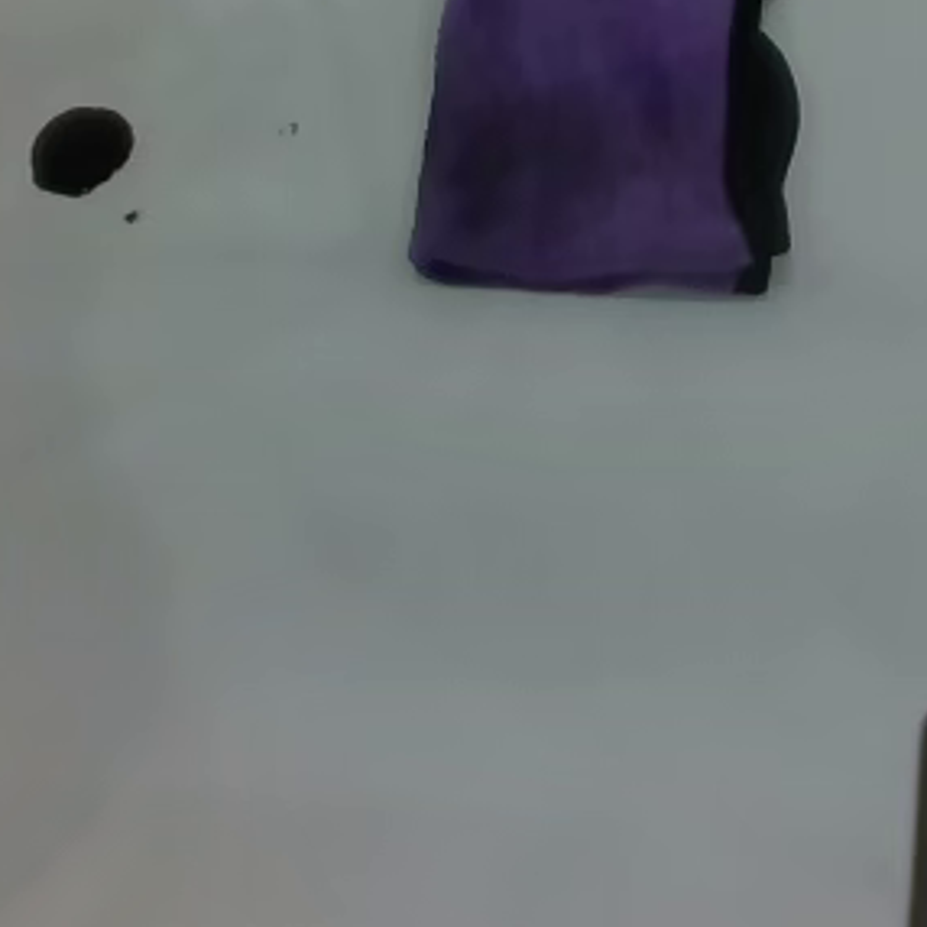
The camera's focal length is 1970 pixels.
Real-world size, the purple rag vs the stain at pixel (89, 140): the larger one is the purple rag.
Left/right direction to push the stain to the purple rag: right.
